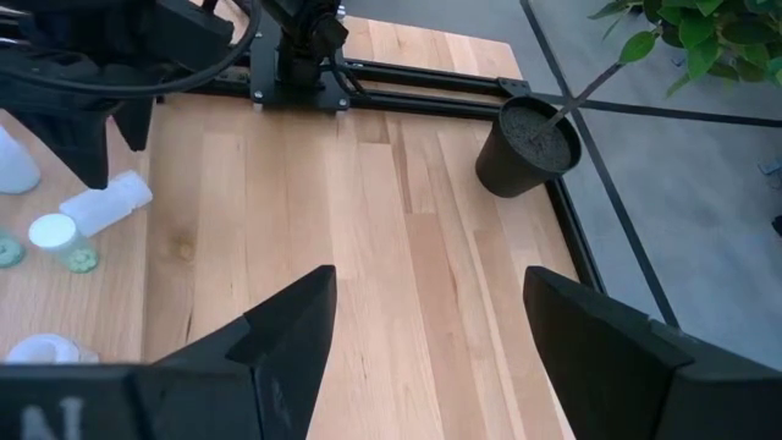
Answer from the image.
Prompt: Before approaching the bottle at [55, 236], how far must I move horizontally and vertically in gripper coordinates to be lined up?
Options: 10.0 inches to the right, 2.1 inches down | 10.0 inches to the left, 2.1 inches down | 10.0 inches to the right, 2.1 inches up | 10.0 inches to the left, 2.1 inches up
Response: 10.0 inches to the left, 2.1 inches down

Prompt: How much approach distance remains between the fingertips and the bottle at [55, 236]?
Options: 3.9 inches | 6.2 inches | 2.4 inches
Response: 6.2 inches

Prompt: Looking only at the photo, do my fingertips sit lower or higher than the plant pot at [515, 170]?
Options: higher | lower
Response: lower

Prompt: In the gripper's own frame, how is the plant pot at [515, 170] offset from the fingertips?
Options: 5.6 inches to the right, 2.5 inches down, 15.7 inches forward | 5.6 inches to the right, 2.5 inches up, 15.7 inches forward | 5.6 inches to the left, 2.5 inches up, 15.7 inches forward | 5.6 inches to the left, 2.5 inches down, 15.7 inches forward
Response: 5.6 inches to the right, 2.5 inches down, 15.7 inches forward

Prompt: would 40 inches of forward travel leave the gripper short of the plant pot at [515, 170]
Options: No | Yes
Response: No

